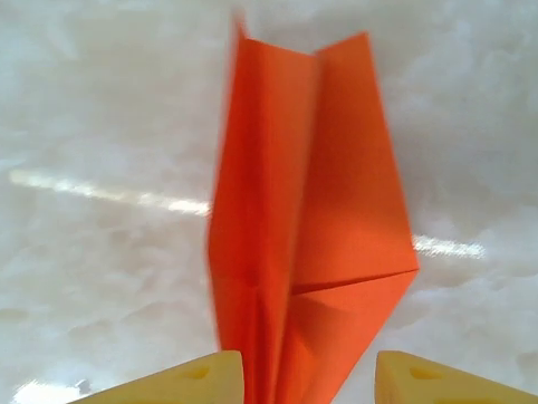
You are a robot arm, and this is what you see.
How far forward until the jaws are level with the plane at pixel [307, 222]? roughly 0.096 m
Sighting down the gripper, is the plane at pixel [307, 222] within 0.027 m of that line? yes
